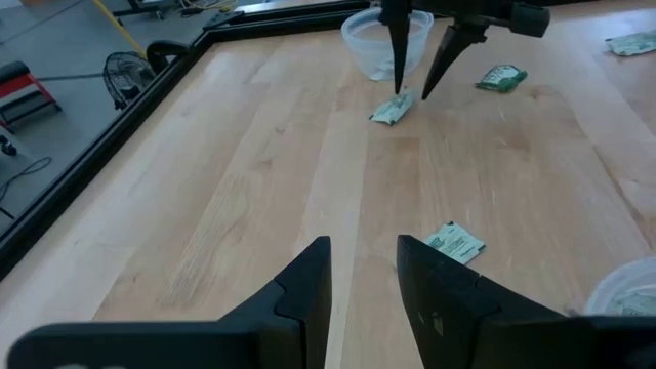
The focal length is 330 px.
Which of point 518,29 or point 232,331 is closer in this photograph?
point 232,331

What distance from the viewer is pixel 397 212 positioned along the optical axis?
26.0 centimetres

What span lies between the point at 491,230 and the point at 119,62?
1.714m

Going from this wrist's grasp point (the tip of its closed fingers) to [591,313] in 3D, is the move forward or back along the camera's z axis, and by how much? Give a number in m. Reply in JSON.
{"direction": "forward", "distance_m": 0.034}

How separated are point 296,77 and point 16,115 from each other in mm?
3027

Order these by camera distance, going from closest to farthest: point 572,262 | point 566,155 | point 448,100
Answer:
point 572,262 → point 566,155 → point 448,100

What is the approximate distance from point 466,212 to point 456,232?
0.022m

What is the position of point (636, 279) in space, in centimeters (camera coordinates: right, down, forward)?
(13.9, 4.1, 15.0)

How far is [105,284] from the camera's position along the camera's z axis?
260mm

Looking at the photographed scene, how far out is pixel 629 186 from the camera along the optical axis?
0.787ft

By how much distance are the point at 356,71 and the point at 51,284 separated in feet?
1.245

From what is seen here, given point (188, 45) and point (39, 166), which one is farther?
point (39, 166)

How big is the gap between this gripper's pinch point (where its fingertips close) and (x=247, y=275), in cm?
15.9

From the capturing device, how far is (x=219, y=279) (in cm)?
24.6

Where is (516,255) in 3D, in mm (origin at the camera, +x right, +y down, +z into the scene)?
(123, 45, 219)

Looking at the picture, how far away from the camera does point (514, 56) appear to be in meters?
0.384

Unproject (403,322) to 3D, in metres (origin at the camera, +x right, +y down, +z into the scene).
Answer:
(0.044, 0.082, 0.202)

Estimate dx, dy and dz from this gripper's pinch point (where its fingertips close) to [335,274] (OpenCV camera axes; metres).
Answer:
(-0.007, 0.041, 0.123)

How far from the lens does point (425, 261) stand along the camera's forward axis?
0.274 ft

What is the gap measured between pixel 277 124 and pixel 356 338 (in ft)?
0.814

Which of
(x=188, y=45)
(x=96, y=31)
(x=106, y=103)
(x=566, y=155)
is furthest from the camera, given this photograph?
(x=96, y=31)

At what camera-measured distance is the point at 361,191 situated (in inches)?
11.09

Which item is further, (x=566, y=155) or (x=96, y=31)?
(x=96, y=31)

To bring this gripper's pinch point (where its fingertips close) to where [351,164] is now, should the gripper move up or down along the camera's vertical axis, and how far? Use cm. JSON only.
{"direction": "up", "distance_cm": 4.1}

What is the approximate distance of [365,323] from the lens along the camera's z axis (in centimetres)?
20.5

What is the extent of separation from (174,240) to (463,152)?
26.1 centimetres

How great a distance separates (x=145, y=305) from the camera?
0.240 metres
